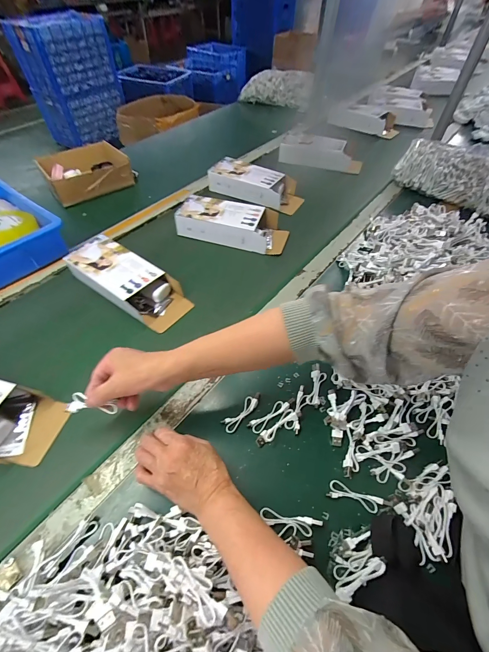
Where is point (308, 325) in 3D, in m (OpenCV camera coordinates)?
(0.073, 0.003, 0.328)

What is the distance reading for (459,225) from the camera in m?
0.608

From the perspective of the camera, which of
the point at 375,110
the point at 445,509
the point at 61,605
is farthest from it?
the point at 375,110

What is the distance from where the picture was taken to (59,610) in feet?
0.778

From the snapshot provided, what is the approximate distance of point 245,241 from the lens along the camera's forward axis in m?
0.674

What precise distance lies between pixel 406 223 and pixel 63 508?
2.585ft

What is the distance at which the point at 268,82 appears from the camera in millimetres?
1261

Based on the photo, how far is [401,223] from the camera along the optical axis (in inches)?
25.43

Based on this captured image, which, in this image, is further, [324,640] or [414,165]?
[414,165]

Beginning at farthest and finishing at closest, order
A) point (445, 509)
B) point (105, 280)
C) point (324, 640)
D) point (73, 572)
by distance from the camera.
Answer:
point (105, 280) > point (445, 509) > point (73, 572) > point (324, 640)

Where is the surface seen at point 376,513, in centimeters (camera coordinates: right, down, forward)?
(16.6, 23.9, 33.8)

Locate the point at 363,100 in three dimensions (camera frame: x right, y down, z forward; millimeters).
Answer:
(460, -852, 1218)

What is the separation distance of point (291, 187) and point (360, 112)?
22.22 inches

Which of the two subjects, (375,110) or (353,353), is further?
(375,110)

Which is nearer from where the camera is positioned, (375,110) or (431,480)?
(431,480)

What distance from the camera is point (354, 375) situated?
33.6cm

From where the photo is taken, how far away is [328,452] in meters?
0.387

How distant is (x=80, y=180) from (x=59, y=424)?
0.641 metres

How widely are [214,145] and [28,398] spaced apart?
1.201m

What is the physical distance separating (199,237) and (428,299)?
554mm

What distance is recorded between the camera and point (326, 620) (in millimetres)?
167

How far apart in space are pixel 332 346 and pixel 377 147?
1028mm

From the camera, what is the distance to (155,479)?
32.8 centimetres
